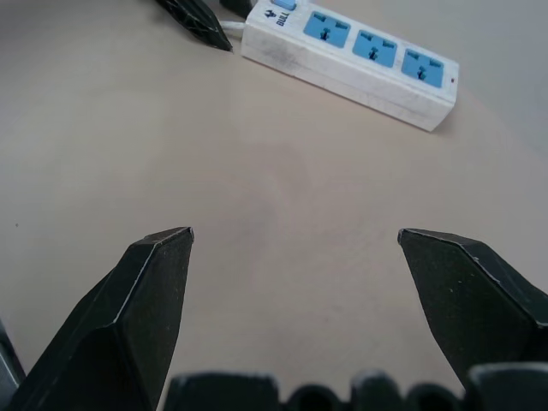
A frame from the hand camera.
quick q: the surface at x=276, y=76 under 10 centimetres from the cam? No.
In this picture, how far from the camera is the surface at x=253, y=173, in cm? I'd estimate 23.6 centimetres.
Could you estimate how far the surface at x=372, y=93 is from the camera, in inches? Looks like 11.0 inches.
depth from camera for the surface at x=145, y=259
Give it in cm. The camera is 7.0 centimetres from the surface at x=145, y=259.
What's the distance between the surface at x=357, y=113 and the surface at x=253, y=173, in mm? Close to 112 millimetres.
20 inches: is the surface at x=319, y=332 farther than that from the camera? No.
